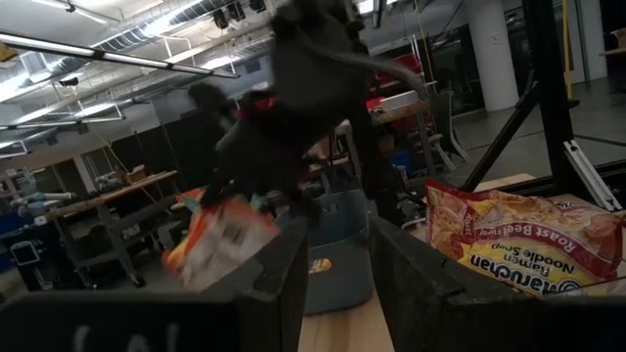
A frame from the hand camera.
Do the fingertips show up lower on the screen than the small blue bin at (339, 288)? no
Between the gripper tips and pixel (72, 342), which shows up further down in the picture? pixel (72, 342)
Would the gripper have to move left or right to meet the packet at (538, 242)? right
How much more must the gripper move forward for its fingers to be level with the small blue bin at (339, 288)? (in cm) 30.2 centimetres
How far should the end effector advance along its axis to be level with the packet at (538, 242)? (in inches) 6.4 inches
